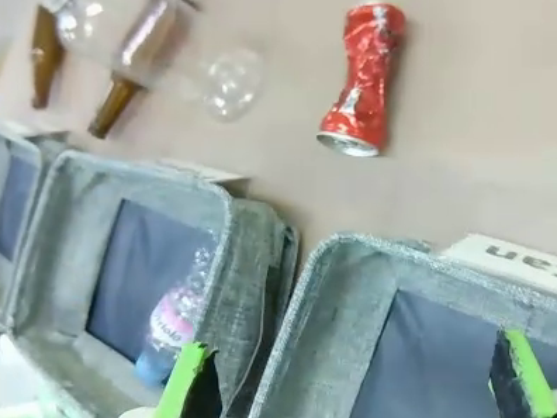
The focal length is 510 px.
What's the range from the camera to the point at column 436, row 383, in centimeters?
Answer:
About 35.0 centimeters.
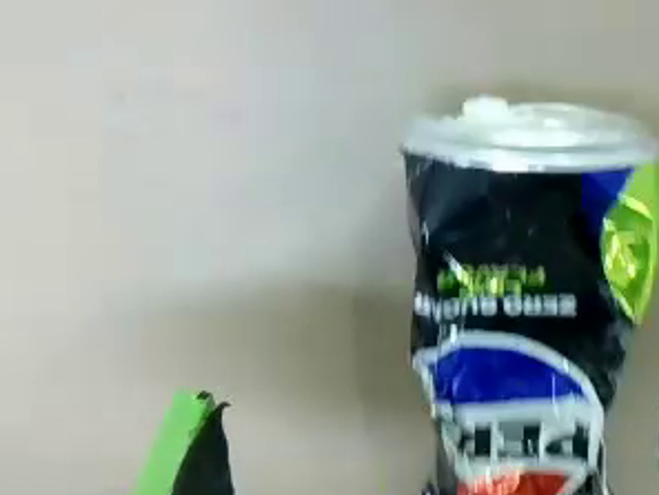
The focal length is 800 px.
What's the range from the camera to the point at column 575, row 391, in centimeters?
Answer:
About 15.8 centimeters.
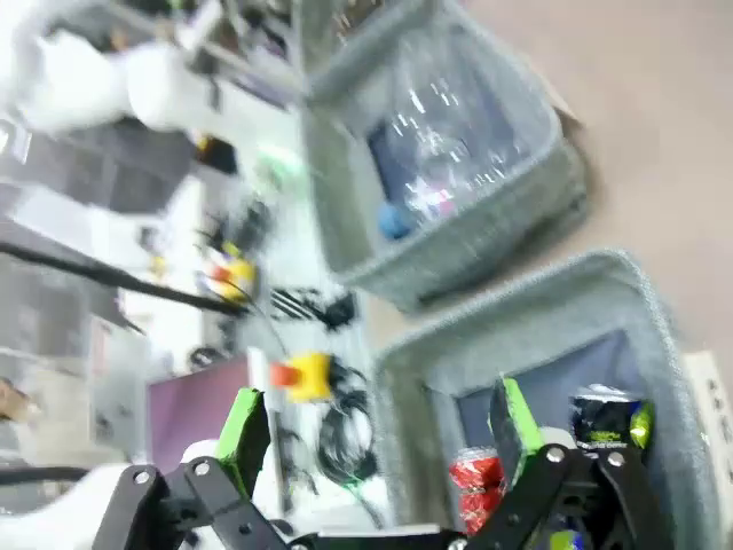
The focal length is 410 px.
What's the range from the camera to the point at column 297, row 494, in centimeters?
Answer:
About 64.7 centimeters.
